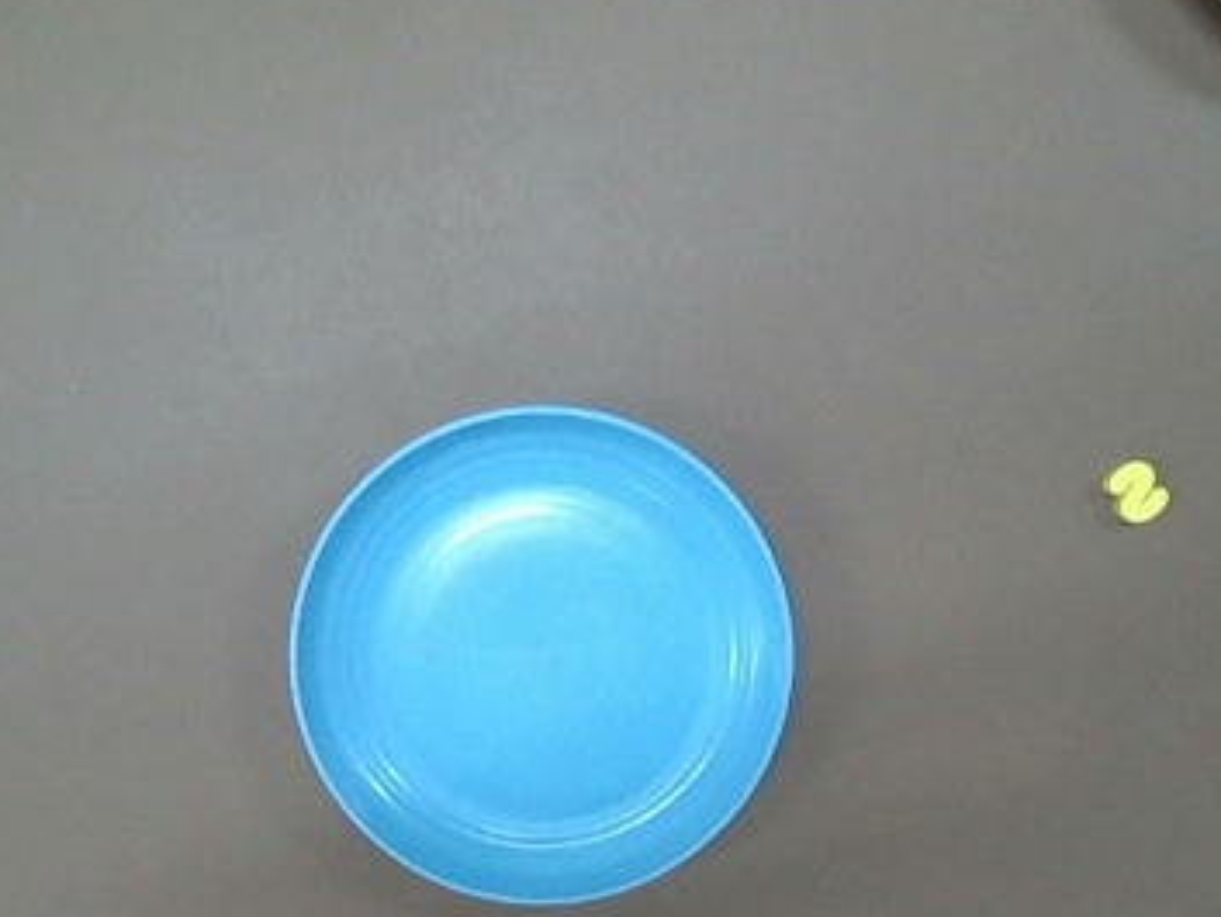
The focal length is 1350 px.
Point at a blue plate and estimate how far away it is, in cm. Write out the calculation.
Location: (541, 628)
Edges: (292, 655), (790, 655)
Apparent size = 790 − 292 = 498 px
Real size ≈ 19.6 cm
Distance = focal length × real size / apparent size = 1350 × 19.6 / 498 = 53.1 cm
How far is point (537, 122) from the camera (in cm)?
52.2
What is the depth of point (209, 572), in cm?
54.2
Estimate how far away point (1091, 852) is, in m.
0.569
